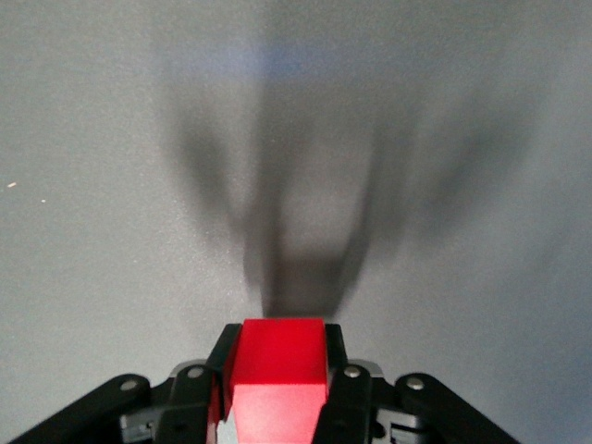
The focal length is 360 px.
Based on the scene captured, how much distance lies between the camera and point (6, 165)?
5.33 inches

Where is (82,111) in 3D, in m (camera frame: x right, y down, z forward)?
(-0.077, -0.040, 0.127)

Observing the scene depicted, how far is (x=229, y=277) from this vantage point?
6.61 inches

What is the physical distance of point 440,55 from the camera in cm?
11.9

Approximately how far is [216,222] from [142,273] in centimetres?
4.6

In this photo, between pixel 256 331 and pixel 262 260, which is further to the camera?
pixel 262 260

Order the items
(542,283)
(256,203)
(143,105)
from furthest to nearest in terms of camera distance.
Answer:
1. (542,283)
2. (256,203)
3. (143,105)

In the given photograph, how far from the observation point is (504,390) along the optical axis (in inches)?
8.28

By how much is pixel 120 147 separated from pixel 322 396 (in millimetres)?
116

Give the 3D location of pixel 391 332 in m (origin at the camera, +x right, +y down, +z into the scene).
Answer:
(0.049, 0.057, 0.187)

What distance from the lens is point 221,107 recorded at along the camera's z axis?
0.417 ft

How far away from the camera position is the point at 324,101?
12.6 centimetres

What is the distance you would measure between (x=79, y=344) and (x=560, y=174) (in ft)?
0.786

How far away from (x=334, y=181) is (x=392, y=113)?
3.4cm

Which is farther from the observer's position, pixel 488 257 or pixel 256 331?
pixel 488 257

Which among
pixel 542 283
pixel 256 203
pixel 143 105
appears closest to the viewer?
pixel 143 105

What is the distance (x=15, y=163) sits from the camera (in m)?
0.135

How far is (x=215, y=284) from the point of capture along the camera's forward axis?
0.170 meters

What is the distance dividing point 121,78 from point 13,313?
0.434ft

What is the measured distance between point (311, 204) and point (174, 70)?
7.1cm

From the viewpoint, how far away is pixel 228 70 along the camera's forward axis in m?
0.121

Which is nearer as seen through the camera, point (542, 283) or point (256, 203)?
point (256, 203)

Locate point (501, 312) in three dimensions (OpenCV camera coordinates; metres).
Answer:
(0.103, 0.045, 0.180)
